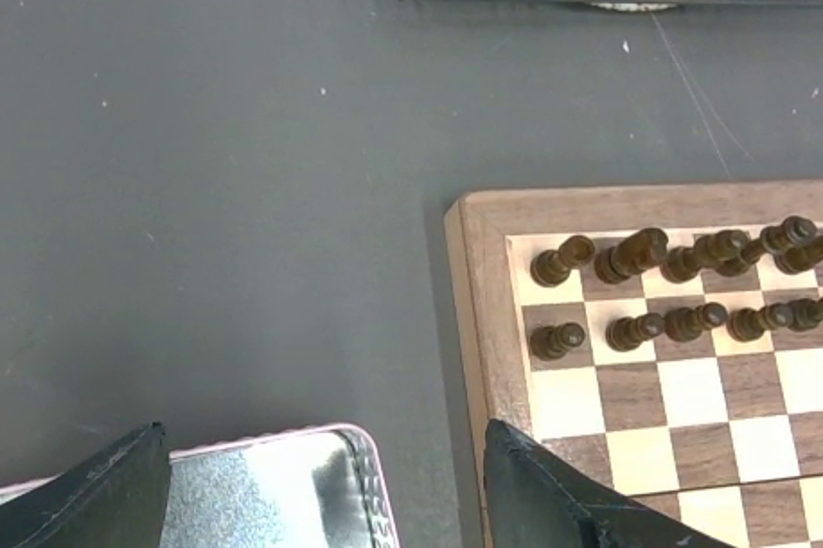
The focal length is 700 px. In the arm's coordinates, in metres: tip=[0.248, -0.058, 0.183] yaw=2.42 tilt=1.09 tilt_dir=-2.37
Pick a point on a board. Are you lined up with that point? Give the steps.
Board: at (753, 439)
Going straight down, the gripper lands at: (273, 475)
Gap right in the image ≈ 0.219 m
Gap up in the image ≈ 0.017 m
Image right, in the arm's axes = (cos(yaw), sin(yaw)) = (cos(2.42), sin(2.42)) = (-0.751, 0.661)
Image up, in the arm's axes = (-sin(yaw), cos(yaw)) = (-0.661, -0.751)
Move = gap right × image right + gap up × image up = 0.219 × (-0.751, 0.661) + 0.017 × (-0.661, -0.751) = (-0.176, 0.132) m
Target = tip + move = (0.248, -0.058) + (-0.176, 0.132) = (0.072, 0.074) m
Distance to move = √((-0.176)² + 0.132²) = 0.220 m
Lined up (within 0.02 m)? 0.220 ≥ 0.02, so no
